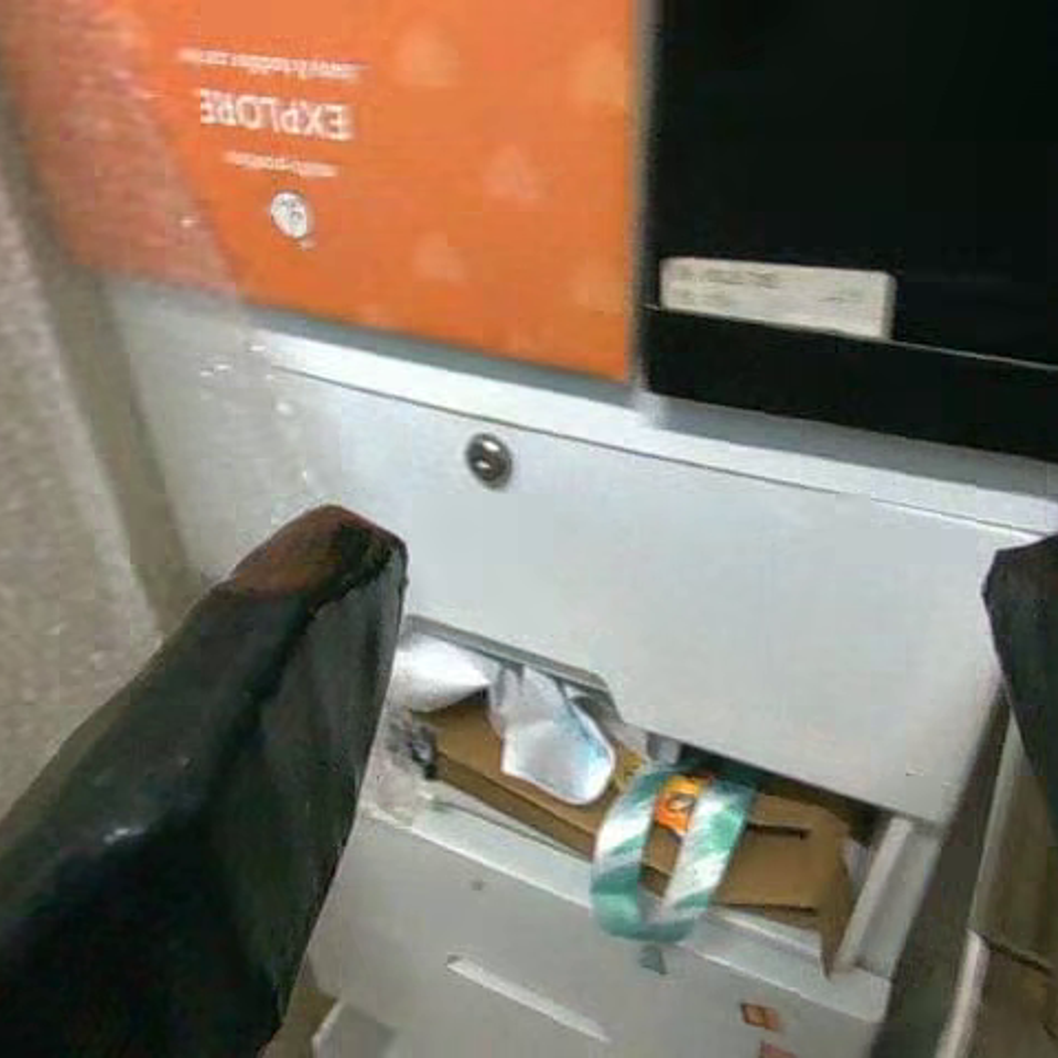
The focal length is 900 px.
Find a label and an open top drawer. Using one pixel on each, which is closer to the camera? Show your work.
Label: pixel (776, 292), depth ~ 26.8 cm
Open top drawer: pixel (649, 849), depth ~ 44.0 cm
Comparison: 26.8 < 44.0
Answer: label
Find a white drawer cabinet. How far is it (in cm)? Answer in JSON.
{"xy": [754, 565], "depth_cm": 33.8}
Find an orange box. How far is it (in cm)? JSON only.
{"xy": [402, 166], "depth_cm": 29.9}
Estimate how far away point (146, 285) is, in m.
0.358
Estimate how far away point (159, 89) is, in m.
0.313
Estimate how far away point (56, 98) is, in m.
0.328
